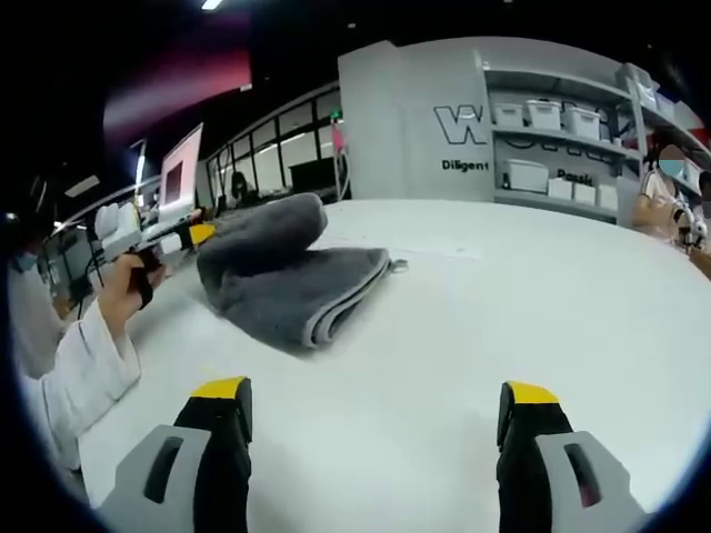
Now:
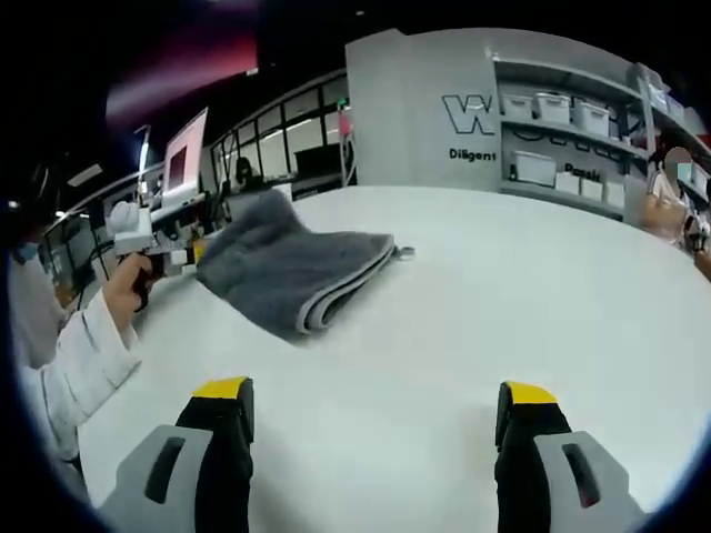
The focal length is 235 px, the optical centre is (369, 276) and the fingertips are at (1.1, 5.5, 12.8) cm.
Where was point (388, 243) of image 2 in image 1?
[383, 257]
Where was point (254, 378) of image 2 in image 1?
[253, 378]
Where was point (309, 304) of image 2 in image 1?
[315, 319]
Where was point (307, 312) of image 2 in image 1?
[313, 326]
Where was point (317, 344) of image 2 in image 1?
[322, 358]
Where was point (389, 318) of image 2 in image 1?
[388, 330]
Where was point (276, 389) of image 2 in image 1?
[279, 401]
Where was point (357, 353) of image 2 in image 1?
[360, 366]
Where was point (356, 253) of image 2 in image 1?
[354, 268]
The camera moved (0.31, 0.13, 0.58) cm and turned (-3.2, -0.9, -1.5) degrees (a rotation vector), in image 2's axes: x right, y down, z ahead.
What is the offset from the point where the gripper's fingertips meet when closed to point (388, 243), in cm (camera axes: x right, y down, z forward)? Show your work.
Same point in image 1: (383, 257)
Lens distortion: small
With the camera's turn undone = (383, 257) rotated by (3.2, 0.9, 1.5) degrees = (387, 244)
Shift in x = 387 - 388 = -1 px, too small to triangulate
Estimated depth ≈ 27.6 cm
Right of the camera = (x - centre x) · depth / focal length = (388 - 369) · 27.6 / 235 = 2.2 cm
Down from the camera = (y - centre y) · depth / focal length = (243 - 276) · 27.6 / 235 = -3.9 cm
Offset = (right, down, depth) - fingertips = (2.2, -3.9, 27.6) - (1.1, 5.5, 12.8) = (1.1, -9.4, 14.8) cm
Between the fingers? no
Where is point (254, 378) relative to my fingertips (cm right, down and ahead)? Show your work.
Same point in image 1: (253, 378)
Lens distortion: too large to triangulate
Estimated depth ≈ 15.3 cm
Right of the camera ≈ -8.8 cm
Down from the camera ≈ 7.8 cm
Offset = (right, down, depth) - fingertips = (-8.8, 7.8, 15.3) - (1.1, 5.5, 12.8) = (-9.9, 2.3, 2.5) cm
Between the fingers? no
